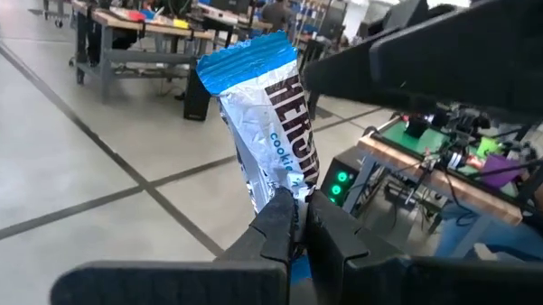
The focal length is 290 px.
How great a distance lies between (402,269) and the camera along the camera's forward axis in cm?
4.1

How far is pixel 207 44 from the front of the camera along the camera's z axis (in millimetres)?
3703

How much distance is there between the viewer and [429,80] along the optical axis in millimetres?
78

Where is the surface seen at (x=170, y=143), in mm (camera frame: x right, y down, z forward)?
(-943, -88, 2722)

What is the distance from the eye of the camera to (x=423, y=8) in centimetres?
13.7

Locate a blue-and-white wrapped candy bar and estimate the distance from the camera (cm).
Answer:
(269,120), 9.5 cm

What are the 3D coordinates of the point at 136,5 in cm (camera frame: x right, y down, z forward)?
(-151.7, -165.4, 327.4)

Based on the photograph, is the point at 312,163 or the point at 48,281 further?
the point at 48,281

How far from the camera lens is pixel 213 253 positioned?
1721mm

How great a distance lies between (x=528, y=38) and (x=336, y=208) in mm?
68

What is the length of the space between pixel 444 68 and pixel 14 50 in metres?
4.954

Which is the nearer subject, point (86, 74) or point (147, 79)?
point (86, 74)

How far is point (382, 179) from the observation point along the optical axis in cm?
257.8

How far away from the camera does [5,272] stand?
1299mm

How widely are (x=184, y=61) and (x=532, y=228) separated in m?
3.461

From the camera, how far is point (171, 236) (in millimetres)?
1736

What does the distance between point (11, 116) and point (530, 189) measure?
3.512 m

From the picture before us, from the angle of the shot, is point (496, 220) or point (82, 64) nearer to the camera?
point (496, 220)
